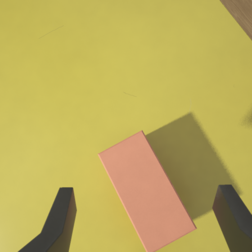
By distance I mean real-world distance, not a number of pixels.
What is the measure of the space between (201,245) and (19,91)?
217 millimetres

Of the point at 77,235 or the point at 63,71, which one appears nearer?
the point at 77,235

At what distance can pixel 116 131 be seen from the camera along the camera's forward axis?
0.21 m

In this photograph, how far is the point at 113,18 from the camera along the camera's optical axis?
0.779 feet

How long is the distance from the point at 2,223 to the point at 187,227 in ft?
0.52

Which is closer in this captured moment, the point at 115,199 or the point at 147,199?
the point at 147,199

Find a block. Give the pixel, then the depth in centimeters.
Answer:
(146, 192), 16.8 centimeters

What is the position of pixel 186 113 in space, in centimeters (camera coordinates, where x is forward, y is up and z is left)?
(21.3, 1.2, -5.5)

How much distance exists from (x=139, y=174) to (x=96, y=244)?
7.8 centimetres

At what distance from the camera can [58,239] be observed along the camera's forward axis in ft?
0.27

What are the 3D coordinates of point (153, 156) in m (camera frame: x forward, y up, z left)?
(0.172, -0.022, -0.020)

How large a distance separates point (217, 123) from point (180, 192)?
69 mm

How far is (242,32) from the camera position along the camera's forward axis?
223mm

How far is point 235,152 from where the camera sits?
0.20 metres

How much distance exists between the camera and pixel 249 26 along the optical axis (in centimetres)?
109.2

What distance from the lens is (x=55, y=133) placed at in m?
0.22

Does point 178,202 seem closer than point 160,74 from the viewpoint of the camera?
Yes

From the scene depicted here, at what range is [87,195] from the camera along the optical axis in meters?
0.21
